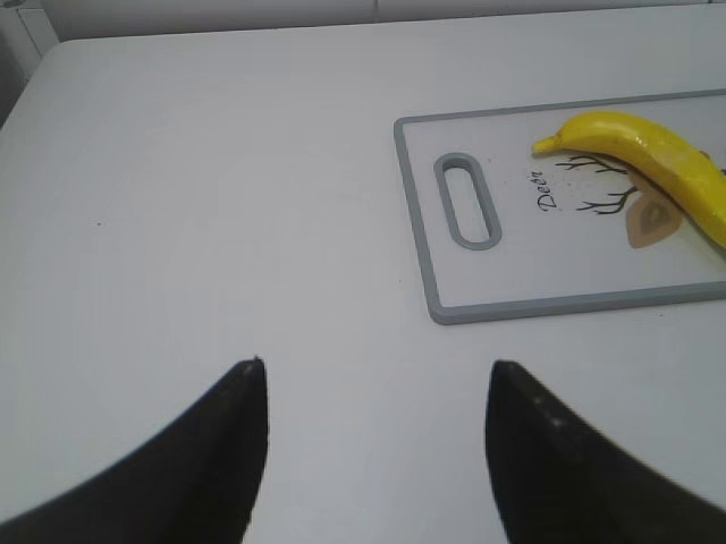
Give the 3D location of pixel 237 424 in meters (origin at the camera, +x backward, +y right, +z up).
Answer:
(-0.095, -0.022, -0.029)

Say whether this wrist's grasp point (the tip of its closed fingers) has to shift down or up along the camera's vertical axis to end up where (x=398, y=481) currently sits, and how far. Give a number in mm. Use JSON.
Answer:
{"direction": "down", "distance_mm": 98}

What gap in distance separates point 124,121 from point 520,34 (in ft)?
1.420

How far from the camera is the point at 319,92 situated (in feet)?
1.880

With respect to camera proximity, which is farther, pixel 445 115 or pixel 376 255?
pixel 445 115

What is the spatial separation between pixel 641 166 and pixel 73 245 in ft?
1.524

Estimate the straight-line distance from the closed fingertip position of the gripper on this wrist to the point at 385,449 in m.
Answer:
0.231

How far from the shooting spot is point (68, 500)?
0.224 feet

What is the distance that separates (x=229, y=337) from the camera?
0.389 meters

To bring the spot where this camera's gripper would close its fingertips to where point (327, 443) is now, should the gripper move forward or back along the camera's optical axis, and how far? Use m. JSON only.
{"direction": "forward", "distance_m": 0.219}

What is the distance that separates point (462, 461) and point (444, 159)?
0.855 ft

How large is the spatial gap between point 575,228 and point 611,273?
1.86 inches

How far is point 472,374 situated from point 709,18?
544mm

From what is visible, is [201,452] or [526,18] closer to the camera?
[201,452]

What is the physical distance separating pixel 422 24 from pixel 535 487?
639 mm

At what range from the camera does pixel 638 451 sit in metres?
0.330

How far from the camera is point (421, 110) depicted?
54.7 cm

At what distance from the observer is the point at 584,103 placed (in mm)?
536

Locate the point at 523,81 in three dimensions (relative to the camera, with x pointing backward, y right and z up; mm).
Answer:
(-571, 160, 178)

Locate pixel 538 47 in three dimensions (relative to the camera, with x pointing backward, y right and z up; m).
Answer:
(-0.610, 0.187, 0.228)

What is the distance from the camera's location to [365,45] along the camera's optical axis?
0.626 metres

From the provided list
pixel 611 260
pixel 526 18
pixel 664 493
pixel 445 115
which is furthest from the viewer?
pixel 526 18

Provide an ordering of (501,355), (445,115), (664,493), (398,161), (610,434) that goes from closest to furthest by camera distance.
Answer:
1. (664,493)
2. (610,434)
3. (501,355)
4. (398,161)
5. (445,115)

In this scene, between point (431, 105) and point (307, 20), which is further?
point (307, 20)

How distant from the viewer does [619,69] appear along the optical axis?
22.68 inches

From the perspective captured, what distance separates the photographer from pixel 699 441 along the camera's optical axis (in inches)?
13.09

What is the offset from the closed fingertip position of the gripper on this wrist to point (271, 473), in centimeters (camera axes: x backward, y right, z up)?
(-20.8, -5.8, -9.5)
